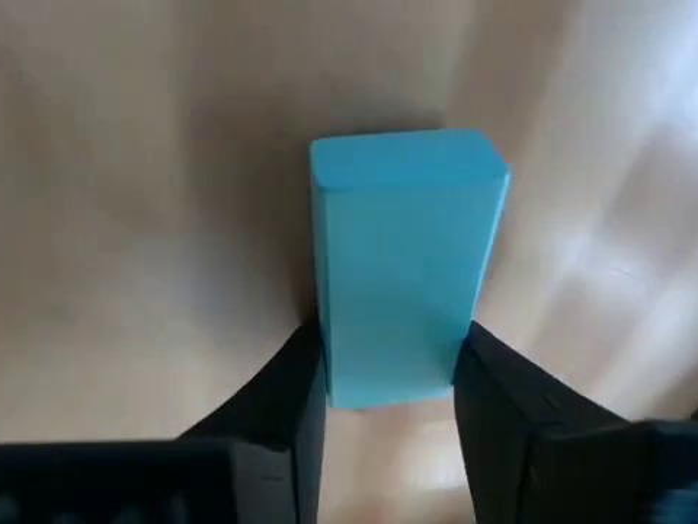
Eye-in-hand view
Prompt: I need to know which of the point at x=454, y=393 and the point at x=482, y=28 is farther from the camera. Answer in a sentence.
Response: Checking the point at x=454, y=393 against the point at x=482, y=28, the farther from the camera turns out to be the point at x=454, y=393.

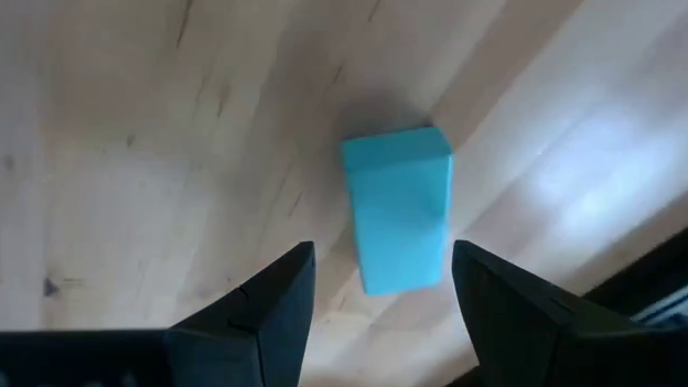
Prompt: I need to know which of the point at x=323, y=366 and the point at x=547, y=148 is farther from the camera. Answer in a sentence.
Response: Checking the point at x=323, y=366 against the point at x=547, y=148, the farther from the camera turns out to be the point at x=323, y=366.

